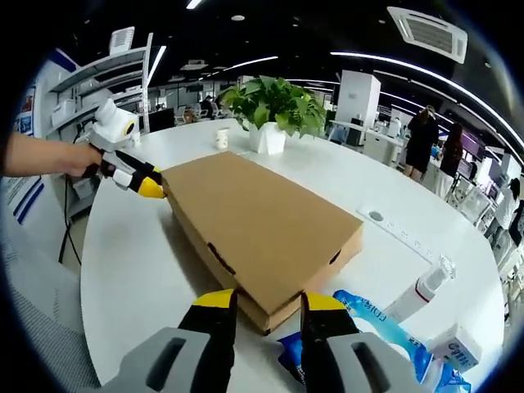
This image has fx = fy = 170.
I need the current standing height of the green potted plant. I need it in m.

0.265 m

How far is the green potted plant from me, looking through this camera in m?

0.496 m

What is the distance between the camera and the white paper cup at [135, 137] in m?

0.774 m

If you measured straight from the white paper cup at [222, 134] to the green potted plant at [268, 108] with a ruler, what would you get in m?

0.232 m

